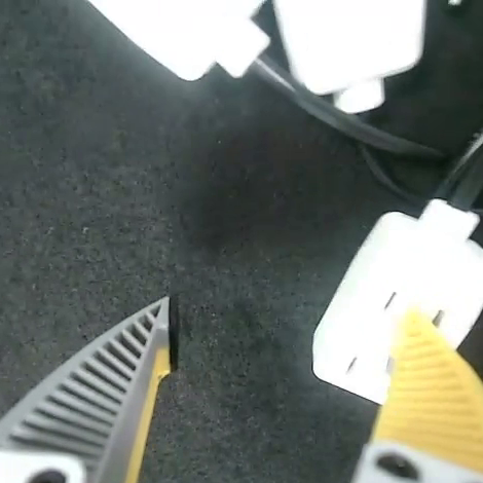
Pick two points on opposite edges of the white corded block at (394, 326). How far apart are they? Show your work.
True size ≈ 5.4 cm
Edges: (359, 394), (457, 209)
Size in the image = √((457 − 359)² + (394 − 209)²) = 209 px
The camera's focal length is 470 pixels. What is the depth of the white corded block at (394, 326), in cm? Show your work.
Distance from the camera = focal length × true size / size in the image = 470 × 5.4 / 209 = 12.1 cm
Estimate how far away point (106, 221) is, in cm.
13.9
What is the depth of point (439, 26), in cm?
11.6
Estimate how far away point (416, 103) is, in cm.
12.2
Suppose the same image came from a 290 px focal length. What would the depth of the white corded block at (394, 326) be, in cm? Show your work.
Distance from the camera = focal length × true size / size in the image = 290 × 5.4 / 209 = 7.5 cm
